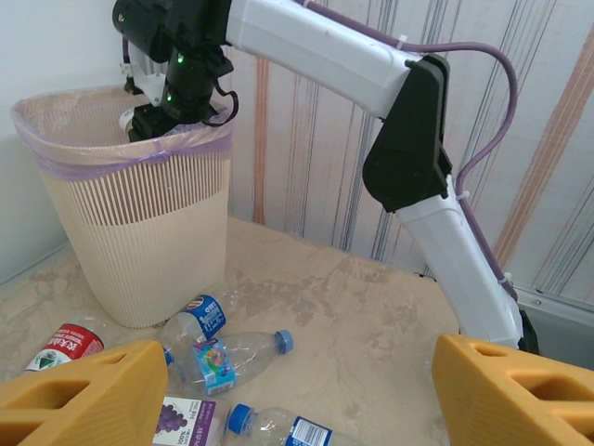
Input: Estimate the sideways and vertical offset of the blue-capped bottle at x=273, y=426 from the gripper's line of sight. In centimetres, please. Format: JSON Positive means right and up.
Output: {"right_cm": -2.4, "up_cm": -30.7}
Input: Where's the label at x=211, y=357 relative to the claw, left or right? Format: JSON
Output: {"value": "left"}
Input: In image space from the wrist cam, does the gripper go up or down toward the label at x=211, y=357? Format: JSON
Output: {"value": "down"}
